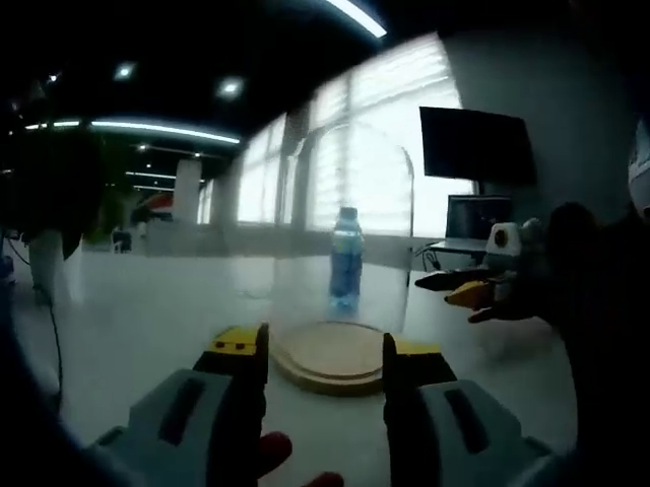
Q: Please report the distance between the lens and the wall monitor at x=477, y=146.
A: Roughly 80 cm.
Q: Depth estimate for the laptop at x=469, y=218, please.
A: Estimated at 89 cm.
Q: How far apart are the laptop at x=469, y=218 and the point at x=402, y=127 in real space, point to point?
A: It's about 100 cm.
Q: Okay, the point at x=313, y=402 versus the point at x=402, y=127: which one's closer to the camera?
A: The point at x=313, y=402.
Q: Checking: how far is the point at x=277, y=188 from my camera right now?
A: 285 cm, roughly.
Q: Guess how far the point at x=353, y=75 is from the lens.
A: I'd estimate 192 cm.
